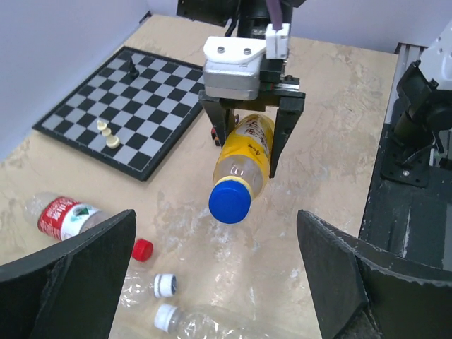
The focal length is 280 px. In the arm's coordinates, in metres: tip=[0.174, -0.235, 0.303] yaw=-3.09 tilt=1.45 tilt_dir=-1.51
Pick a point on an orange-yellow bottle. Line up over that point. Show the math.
Orange-yellow bottle: pixel (242, 169)
Spot straight below the gripper: (250, 306)
Error right in the picture ≈ 0.012 m, after correcting for the viewing angle (in raw pixels, the point is left of the landing spot)
Error up in the picture ≈ 0.066 m
Picture right, in the arm's axes = (cos(yaw), sin(yaw)) = (cos(-3.09), sin(-3.09)) = (-0.999, -0.052)
Picture up, in the arm's axes = (-sin(yaw), cos(yaw)) = (0.052, -0.999)
Move = error right · picture right + error up · picture up = 0.012 · (-0.999, -0.052) + 0.066 · (0.052, -0.999) = (-0.009, -0.067) m
New position = tip + move = (0.174, -0.235) + (-0.009, -0.067) = (0.165, -0.302) m
Length of the move = √((-0.009)² + (-0.067)²) = 0.068 m
Lined up before moving (within 0.02 m)? 0.068 ≥ 0.02, so no
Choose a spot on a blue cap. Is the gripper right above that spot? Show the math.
Blue cap: pixel (229, 200)
Spot straight below the gripper: (250, 306)
Error right in the picture ≈ 0.003 m
Error up in the picture ≈ 0.032 m
Picture right, in the arm's axes = (cos(yaw), sin(yaw)) = (cos(-3.09), sin(-3.09)) = (-0.999, -0.052)
Picture up, in the arm's axes = (-sin(yaw), cos(yaw)) = (0.052, -0.999)
Move = error right · picture right + error up · picture up = 0.003 · (-0.999, -0.052) + 0.032 · (0.052, -0.999) = (-0.001, -0.032) m
New position = tip + move = (0.174, -0.235) + (-0.001, -0.032) = (0.173, -0.267) m
Length of the move = √((-0.001)² + (-0.032)²) = 0.032 m
Lined up (within 0.02 m)? 0.032 ≥ 0.02, so no
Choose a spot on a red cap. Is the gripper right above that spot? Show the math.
Red cap: pixel (143, 247)
Spot straight below the gripper: (250, 306)
Error right in the picture ≈ -0.149 m
Error up in the picture ≈ 0.076 m
Picture right, in the arm's axes = (cos(yaw), sin(yaw)) = (cos(-3.09), sin(-3.09)) = (-0.999, -0.052)
Picture up, in the arm's axes = (-sin(yaw), cos(yaw)) = (0.052, -0.999)
Move = error right · picture right + error up · picture up = -0.149 · (-0.999, -0.052) + 0.076 · (0.052, -0.999) = (0.153, -0.068) m
New position = tip + move = (0.174, -0.235) + (0.153, -0.068) = (0.327, -0.303) m
Length of the move = √(0.153² + (-0.068)²) = 0.167 m
Lined up (within 0.02 m)? 0.167 ≥ 0.02, so no
